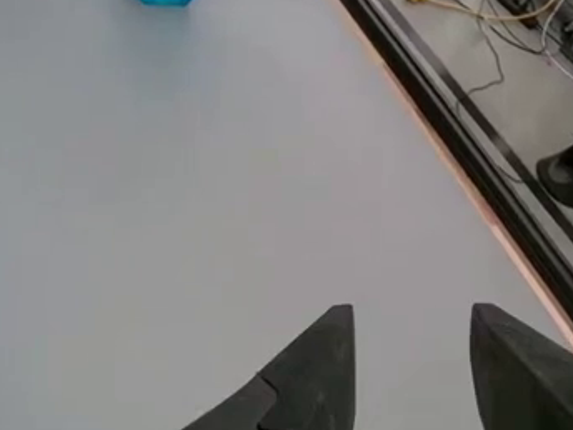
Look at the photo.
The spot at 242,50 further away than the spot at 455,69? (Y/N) N.
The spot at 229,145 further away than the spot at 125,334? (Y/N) Y.
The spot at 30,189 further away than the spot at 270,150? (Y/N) N.
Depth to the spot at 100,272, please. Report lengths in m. 0.337
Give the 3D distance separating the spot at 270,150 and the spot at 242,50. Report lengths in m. 0.116
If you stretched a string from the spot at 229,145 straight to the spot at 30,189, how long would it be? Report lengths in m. 0.139
